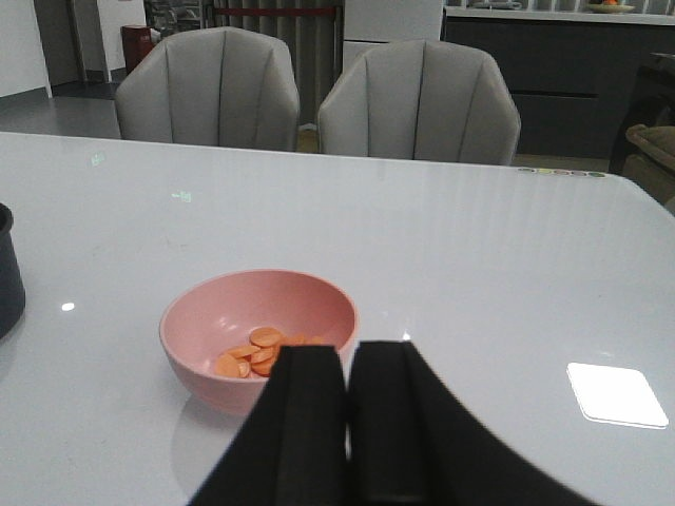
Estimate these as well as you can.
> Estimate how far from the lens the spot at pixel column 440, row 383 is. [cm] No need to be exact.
9 cm
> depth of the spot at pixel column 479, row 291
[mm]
519 mm
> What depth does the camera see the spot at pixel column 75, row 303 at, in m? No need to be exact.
0.47 m
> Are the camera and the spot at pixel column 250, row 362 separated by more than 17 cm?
yes
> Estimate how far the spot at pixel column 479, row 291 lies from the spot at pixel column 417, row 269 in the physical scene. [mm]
70 mm
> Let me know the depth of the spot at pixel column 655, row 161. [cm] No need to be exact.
140 cm
